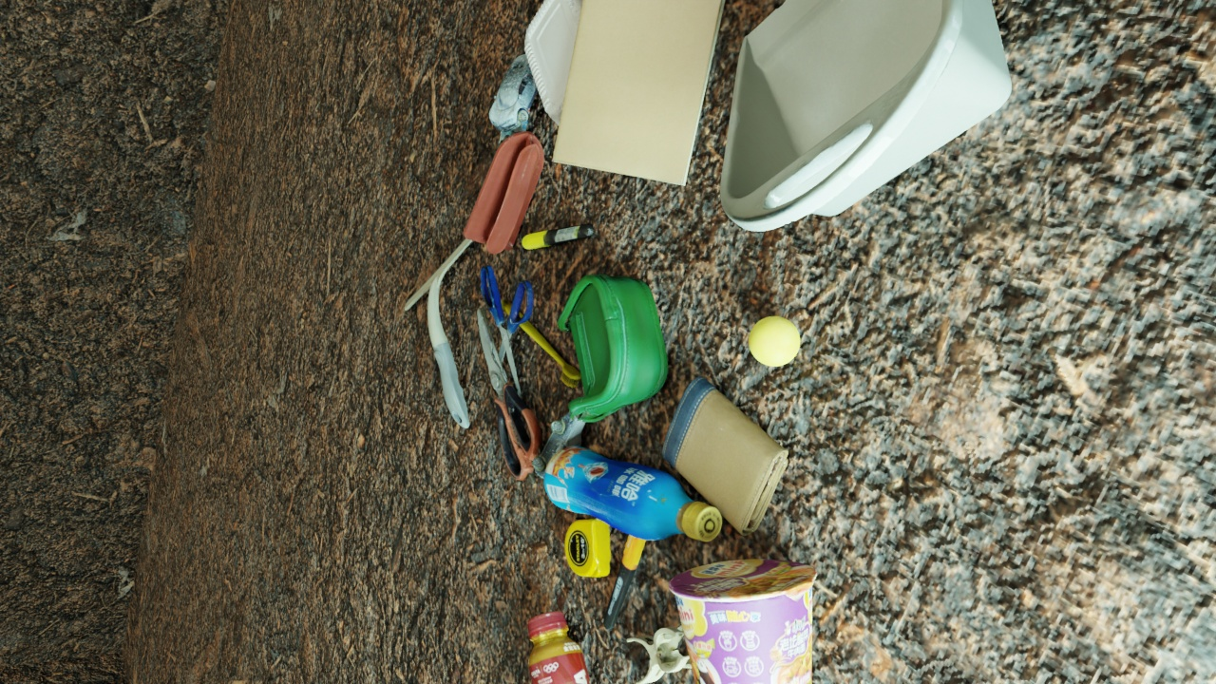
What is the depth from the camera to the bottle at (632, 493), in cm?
80.3
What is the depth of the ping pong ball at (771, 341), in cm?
69.6
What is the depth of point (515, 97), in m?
1.013
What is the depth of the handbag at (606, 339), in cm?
85.4
